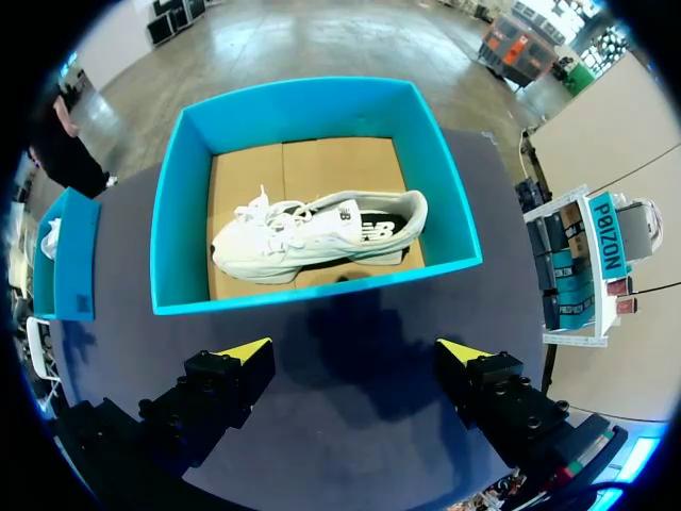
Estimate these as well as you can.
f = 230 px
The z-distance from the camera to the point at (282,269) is 26.6cm.
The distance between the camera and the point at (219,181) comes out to 32.8cm.
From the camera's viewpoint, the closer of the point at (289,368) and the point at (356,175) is the point at (289,368).
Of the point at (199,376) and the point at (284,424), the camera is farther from the point at (284,424).
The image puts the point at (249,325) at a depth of 30.7cm.
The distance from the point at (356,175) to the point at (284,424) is 44.2cm.
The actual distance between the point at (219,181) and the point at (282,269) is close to 22.4cm.
